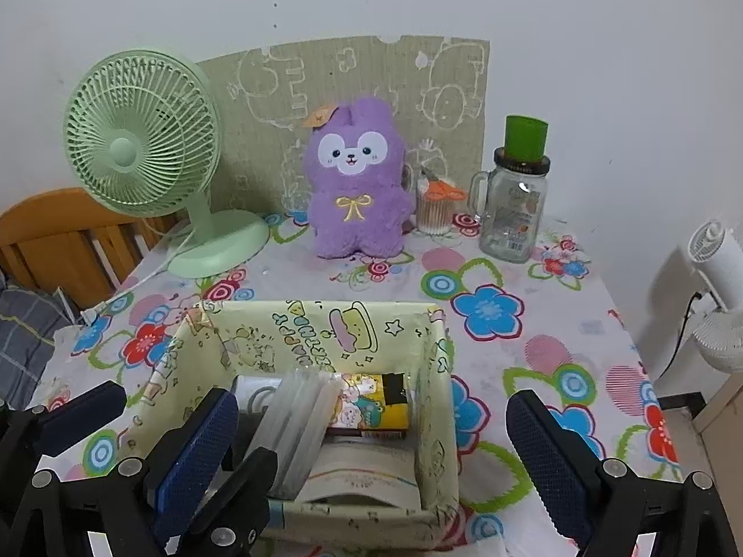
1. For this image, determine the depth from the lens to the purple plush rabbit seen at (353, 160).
16.7 inches
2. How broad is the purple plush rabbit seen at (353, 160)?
4.8 inches
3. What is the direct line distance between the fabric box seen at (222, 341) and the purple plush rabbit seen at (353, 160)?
10.8 inches
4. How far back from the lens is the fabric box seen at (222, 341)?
11.1 inches
